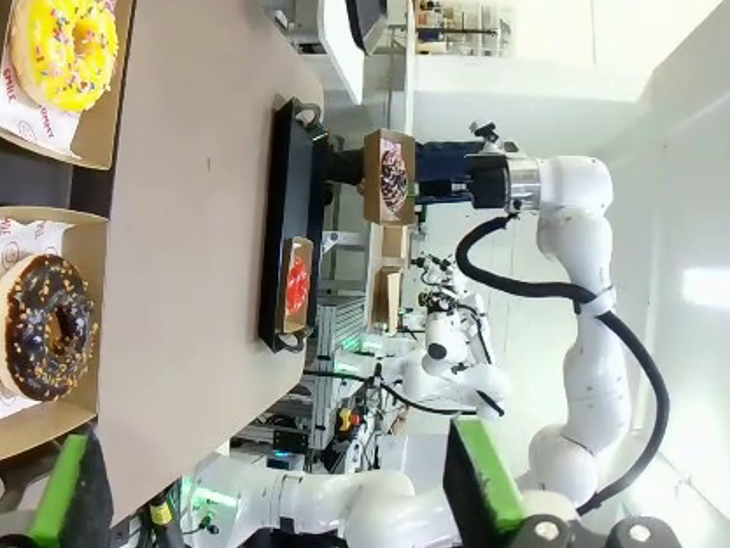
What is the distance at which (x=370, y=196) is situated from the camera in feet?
3.128

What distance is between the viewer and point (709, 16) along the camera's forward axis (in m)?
3.256

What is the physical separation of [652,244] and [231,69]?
4148mm

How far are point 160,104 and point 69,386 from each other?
1.002 ft

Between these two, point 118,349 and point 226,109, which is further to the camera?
point 226,109

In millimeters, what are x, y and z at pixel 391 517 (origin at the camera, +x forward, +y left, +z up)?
(1025, -51, -411)

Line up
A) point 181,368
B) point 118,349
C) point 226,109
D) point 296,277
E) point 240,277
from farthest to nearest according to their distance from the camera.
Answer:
point 296,277 > point 240,277 > point 226,109 > point 181,368 > point 118,349

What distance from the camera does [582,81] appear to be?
433.2 cm

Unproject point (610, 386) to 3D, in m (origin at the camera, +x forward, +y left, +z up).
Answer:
(0.927, -0.381, -0.175)

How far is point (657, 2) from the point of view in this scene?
4.132 m

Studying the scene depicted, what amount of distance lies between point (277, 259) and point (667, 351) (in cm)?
355.0

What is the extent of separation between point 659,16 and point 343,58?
3.711 meters

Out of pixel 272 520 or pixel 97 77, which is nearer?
pixel 97 77

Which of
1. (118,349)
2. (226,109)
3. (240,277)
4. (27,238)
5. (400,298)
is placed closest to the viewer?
(27,238)

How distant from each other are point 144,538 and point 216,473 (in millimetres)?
230

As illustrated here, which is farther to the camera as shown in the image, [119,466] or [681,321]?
[681,321]

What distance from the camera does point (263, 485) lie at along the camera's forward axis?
1.088 meters

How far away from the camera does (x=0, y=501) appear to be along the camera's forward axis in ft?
1.082

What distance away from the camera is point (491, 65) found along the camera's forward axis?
444.2cm

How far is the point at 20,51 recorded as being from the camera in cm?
30.8

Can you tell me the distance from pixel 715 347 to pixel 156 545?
315.7 cm

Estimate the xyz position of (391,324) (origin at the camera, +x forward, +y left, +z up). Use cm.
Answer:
(296.8, -12.6, -23.8)

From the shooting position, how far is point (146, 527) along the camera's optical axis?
901 millimetres
